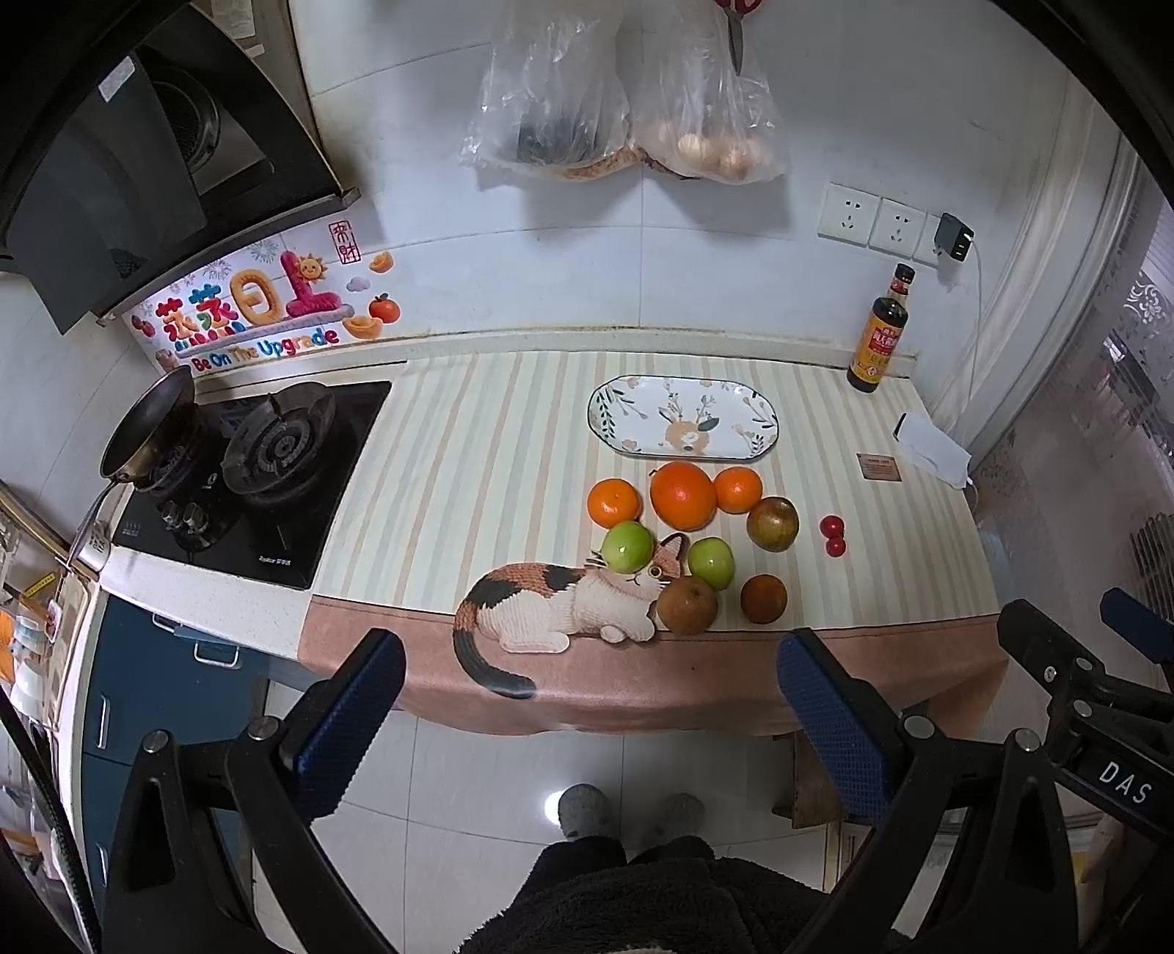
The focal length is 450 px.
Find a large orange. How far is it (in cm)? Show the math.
Location: (682, 492)
Opposite edges: (683, 461), (683, 530)
Size in the image = 530 - 461 = 69 px
Real size ~ 8.2 cm
Distance = focal length * real size / size in the image = 450 * 8.2 / 69 = 53.5 cm
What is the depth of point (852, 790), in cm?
6.5
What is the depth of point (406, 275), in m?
0.637
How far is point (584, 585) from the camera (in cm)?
52.1
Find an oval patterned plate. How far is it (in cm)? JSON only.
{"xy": [646, 415], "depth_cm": 65.5}
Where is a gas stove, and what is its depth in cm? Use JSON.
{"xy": [246, 492], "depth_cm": 57.4}
